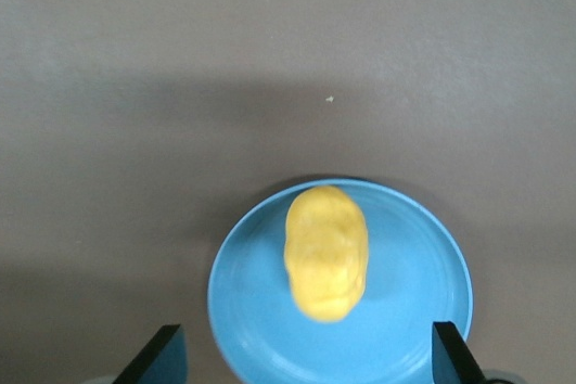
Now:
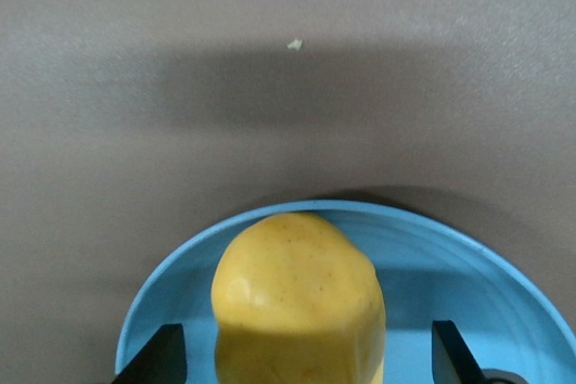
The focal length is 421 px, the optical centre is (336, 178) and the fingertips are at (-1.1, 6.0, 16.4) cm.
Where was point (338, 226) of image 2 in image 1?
[346, 194]
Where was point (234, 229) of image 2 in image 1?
[293, 194]
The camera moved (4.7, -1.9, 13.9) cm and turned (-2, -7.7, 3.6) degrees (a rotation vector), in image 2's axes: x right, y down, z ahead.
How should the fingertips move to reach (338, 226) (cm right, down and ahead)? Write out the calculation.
Same point in image 1: (346, 194)
Lens distortion: small
Without the rotation = (346, 194) rotated by (2, 7.7, -3.6) degrees = (404, 177)
Shift in x = 404 - 338 = 66 px
Pixels from centre = 404 - 336 = 68 px
Depth = (focal length * move right - pixels from centre * move ahead) / shift = (421 * 4.7 - 68 * 13.9) / 66 = (1978.7 - 945.2) / 66 = 1033.5 / 66 = 15.7 cm
Right of the camera = (x - centre x) * depth / focal length = (338 - 336) * 15.7 / 421 = 0.1 cm
Down from the camera = (y - centre y) * depth / focal length = (226 - 178) * 15.7 / 421 = 1.8 cm
Offset = (right, down, depth) - fingertips = (0.1, 1.8, 15.7) - (-1.1, 6.0, 16.4) = (1.2, -4.2, -0.7) cm
Would closing now pinch that exact spot? no
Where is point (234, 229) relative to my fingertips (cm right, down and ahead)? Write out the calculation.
Same point in image 1: (293, 194)
Lens distortion: small
Without the rotation = (293, 194) rotated by (2, 7.7, -3.6) degrees = (350, 180)
Shift in x = 350 - 234 = 116 px
Pixels from centre = 350 - 336 = 14 px
Depth = (focal length * move right - pixels from centre * move ahead) / shift = (421 * 4.7 - 14 * 13.9) / 116 = (1978.7 - 194.6) / 116 = 1784.1 / 116 = 15.4 cm
Right of the camera = (x - centre x) * depth / focal length = (234 - 336) * 15.4 / 421 = -3.7 cm
Down from the camera = (y - centre y) * depth / focal length = (229 - 178) * 15.4 / 421 = 1.9 cm
Offset = (right, down, depth) - fingertips = (-3.7, 1.9, 15.4) - (-1.1, 6.0, 16.4) = (-2.6, -4.1, -1.0) cm
Would closing now pinch that exact spot? no
